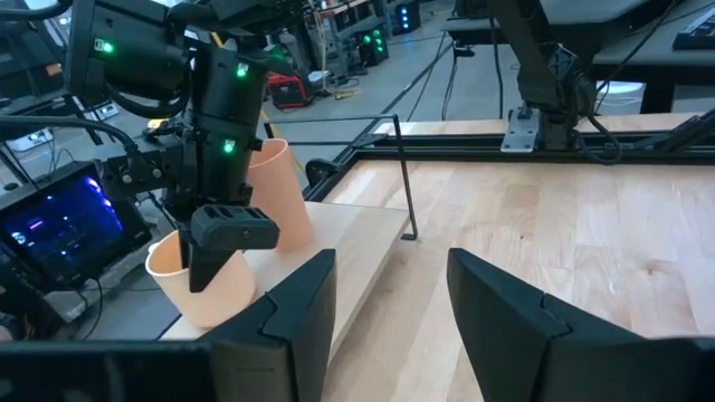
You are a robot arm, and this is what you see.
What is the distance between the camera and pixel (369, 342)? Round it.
Roughly 38 cm.
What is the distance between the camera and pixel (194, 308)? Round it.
Roughly 33 cm.
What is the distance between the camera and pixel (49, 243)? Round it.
Roughly 181 cm.
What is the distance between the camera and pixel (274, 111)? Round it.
Roughly 434 cm.
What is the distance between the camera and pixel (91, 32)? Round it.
Roughly 21 cm.
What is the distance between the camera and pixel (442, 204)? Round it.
Roughly 55 cm.
